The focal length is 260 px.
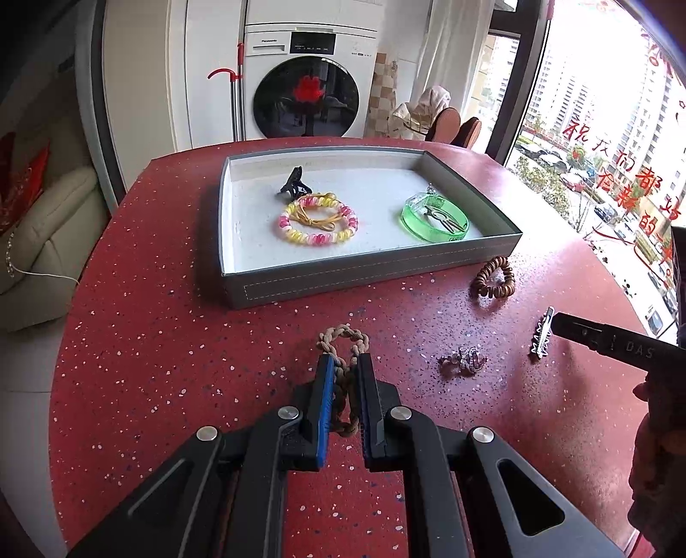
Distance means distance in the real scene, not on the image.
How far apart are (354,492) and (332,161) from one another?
0.358 metres

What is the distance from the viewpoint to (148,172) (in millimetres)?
324

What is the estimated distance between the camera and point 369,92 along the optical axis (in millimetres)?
1040

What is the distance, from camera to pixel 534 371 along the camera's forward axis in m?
0.174

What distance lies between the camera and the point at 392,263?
0.198m

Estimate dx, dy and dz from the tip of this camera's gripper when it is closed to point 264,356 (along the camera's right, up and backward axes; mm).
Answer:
(-53, -6, -33)

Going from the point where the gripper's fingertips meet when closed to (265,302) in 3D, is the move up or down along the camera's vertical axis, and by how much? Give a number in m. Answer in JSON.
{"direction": "up", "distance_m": 0.029}

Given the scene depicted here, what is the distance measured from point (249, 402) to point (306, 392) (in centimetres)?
7.6

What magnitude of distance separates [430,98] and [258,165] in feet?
3.295

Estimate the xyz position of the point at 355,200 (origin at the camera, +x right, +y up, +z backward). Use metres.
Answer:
(0.010, 0.105, -0.287)

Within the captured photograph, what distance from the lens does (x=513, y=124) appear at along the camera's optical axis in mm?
822

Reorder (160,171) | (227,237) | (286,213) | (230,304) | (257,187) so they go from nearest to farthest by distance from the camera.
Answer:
(230,304), (227,237), (286,213), (257,187), (160,171)

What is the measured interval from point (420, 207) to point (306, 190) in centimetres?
12.9

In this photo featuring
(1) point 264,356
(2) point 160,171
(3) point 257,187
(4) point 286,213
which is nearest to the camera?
(1) point 264,356

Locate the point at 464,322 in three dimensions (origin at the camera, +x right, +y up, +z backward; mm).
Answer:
(97, -23, -199)

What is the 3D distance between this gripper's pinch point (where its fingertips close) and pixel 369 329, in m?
0.059

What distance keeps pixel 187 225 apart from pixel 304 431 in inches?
10.13

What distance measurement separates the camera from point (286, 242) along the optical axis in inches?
9.00

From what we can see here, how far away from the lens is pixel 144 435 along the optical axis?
0.371ft

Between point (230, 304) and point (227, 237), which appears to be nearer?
point (230, 304)

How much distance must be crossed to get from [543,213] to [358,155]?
358 mm

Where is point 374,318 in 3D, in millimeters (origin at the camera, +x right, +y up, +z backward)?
(21, -18, -192)

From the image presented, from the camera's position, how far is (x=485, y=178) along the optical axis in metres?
0.423

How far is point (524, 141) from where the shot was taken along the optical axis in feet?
10.608

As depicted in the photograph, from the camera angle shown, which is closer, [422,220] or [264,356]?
[264,356]

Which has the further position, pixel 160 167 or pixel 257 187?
pixel 160 167

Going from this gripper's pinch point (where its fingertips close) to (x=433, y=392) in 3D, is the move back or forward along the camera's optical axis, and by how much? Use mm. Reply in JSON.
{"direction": "forward", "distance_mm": 29}
